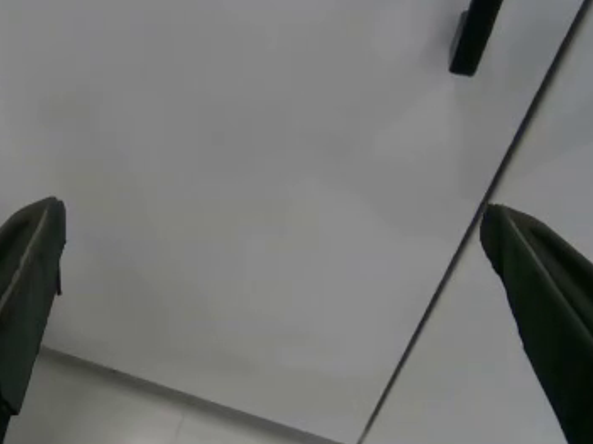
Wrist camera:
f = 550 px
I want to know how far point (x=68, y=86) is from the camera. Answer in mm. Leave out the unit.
338
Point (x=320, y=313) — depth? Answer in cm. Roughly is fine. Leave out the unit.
43
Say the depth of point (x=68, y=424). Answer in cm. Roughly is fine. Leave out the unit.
70
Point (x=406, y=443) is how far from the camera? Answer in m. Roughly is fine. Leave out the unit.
0.56
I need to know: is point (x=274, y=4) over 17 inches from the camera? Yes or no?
no
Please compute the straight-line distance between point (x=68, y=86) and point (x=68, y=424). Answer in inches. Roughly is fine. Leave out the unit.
21
